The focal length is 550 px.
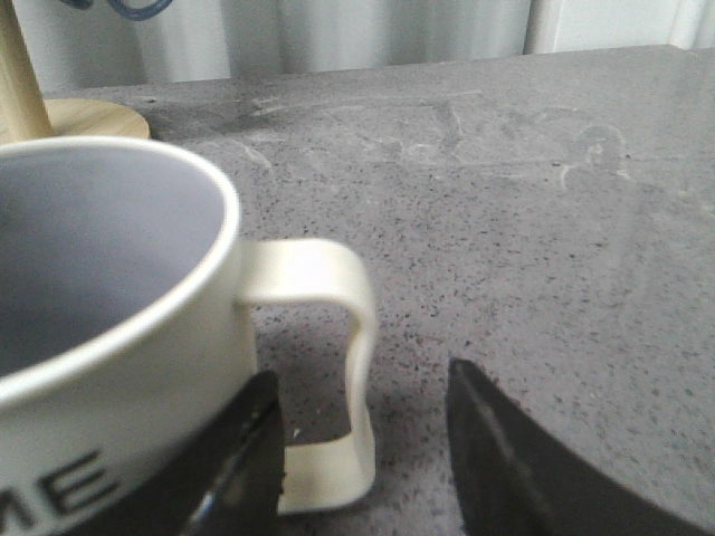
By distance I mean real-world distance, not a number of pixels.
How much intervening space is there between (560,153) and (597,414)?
20.2cm

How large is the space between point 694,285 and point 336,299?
202 mm

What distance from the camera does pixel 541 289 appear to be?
0.771 ft

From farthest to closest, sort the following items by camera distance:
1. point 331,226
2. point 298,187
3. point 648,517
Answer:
point 298,187 → point 331,226 → point 648,517

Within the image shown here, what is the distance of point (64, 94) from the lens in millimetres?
430

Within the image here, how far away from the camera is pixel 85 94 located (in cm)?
42.6

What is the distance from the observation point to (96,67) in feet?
1.49

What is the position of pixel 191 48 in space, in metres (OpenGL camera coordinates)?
(-0.135, 0.172, -0.460)

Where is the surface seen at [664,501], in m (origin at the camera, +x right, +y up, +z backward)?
(0.089, -0.071, -0.159)

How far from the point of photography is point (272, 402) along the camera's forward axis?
9.9cm

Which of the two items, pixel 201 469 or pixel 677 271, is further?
pixel 677 271

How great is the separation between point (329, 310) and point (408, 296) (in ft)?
0.11

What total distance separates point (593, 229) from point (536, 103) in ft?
0.56

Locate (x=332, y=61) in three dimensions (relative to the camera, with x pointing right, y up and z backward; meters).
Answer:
(-0.020, 0.177, -0.505)

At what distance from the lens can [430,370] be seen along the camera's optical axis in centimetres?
19.8

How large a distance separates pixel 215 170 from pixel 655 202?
0.26 meters

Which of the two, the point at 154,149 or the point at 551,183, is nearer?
the point at 154,149

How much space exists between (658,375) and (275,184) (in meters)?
0.21

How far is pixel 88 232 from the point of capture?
131 mm

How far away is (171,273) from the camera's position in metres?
0.13

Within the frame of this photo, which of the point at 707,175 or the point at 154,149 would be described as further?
the point at 707,175

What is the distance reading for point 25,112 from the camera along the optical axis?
30.7 cm

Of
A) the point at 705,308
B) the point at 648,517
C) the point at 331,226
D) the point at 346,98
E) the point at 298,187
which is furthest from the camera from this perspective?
the point at 346,98
